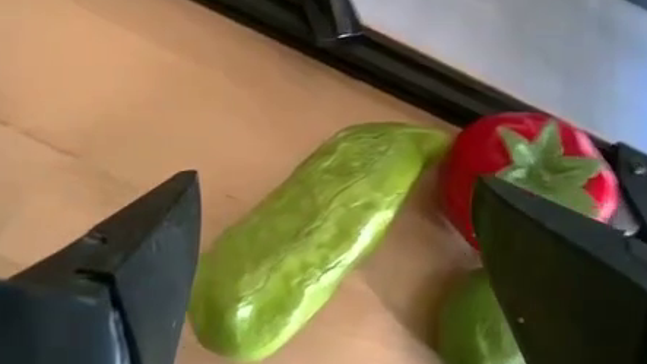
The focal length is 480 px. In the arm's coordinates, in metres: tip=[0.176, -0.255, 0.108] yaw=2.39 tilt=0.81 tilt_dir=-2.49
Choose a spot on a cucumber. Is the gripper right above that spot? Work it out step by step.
Cucumber: pixel (310, 231)
Where the gripper would land: (291, 253)
Error right in the picture ≈ 0.007 m
Error up in the picture ≈ 0.010 m
Picture right, in the arm's axes = (cos(yaw), sin(yaw)) = (cos(2.39), sin(2.39)) = (-0.731, 0.683)
Picture up, in the arm's axes = (-sin(yaw), cos(yaw)) = (-0.683, -0.731)
Move = error right × picture right + error up × picture up = 0.007 × (-0.731, 0.683) + 0.010 × (-0.683, -0.731) = (-0.012, -0.003) m
Target = tip + move = (0.176, -0.255) + (-0.012, -0.003) = (0.164, -0.258) m
Length of the move = √((-0.012)² + (-0.003)²) = 0.012 m
Lined up (within 0.02 m)? 0.012 < 0.02, so yes
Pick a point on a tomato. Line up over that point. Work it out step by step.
Tomato: pixel (529, 171)
Where the gripper would land: (291, 253)
Error right in the picture ≈ 0.097 m
Error up in the picture ≈ 0.034 m
Picture right, in the arm's axes = (cos(yaw), sin(yaw)) = (cos(2.39), sin(2.39)) = (-0.731, 0.683)
Picture up, in the arm's axes = (-sin(yaw), cos(yaw)) = (-0.683, -0.731)
Move = error right × picture right + error up × picture up = 0.097 × (-0.731, 0.683) + 0.034 × (-0.683, -0.731) = (-0.094, 0.041) m
Target = tip + move = (0.176, -0.255) + (-0.094, 0.041) = (0.082, -0.214) m
Length of the move = √((-0.094)² + 0.041²) = 0.103 m
Lined up before the move (within 0.02 m)? 0.103 ≥ 0.02, so no
